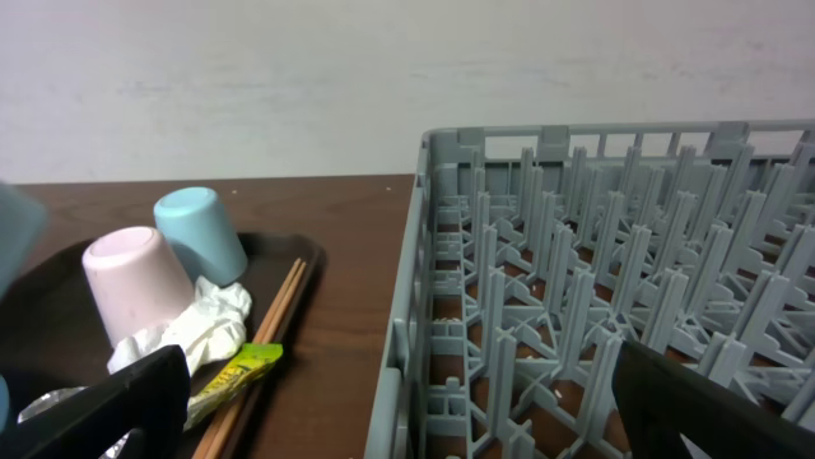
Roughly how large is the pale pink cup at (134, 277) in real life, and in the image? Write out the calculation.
Actual span ≈ 8.1 cm
Edge pixels: (114, 232), (156, 324)
Span in the image = √((156 - 114)² + (324 - 232)²) = 101 px
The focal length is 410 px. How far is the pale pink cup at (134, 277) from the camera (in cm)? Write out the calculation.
Distance = focal length × actual span / span in the image = 410 × 8.1 / 101 = 32.9 cm
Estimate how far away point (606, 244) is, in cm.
35.6
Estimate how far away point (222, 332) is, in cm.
31.2
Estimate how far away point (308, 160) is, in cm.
61.9
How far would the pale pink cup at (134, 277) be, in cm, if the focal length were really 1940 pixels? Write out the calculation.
Distance = focal length × actual span / span in the image = 1940 × 8.1 / 101 = 155.6 cm
